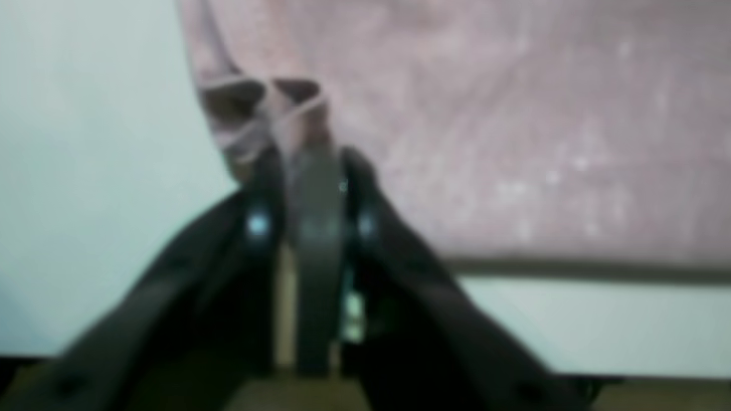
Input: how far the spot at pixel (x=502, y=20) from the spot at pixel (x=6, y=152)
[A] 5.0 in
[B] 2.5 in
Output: [A] 5.0 in
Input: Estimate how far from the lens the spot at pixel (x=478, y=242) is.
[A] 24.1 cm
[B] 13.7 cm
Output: [B] 13.7 cm
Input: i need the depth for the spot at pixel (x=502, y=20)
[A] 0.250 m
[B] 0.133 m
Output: [B] 0.133 m
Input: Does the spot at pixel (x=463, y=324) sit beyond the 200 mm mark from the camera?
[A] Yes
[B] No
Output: [B] No
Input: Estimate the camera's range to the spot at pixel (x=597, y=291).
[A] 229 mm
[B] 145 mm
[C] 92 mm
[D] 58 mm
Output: [B] 145 mm
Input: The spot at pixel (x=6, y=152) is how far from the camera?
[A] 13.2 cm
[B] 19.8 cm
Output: [A] 13.2 cm
